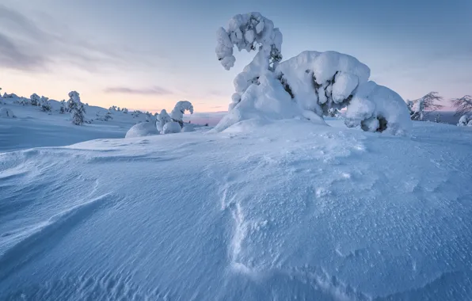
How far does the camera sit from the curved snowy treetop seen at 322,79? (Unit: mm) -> 4050 mm
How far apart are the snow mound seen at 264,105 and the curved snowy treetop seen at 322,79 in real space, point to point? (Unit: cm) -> 110.8 cm
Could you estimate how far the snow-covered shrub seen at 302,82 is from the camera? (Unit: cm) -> 444.8 cm
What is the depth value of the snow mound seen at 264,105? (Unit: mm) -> 4600 mm
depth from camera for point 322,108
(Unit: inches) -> 176.6 in
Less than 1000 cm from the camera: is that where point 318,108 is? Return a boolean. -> true
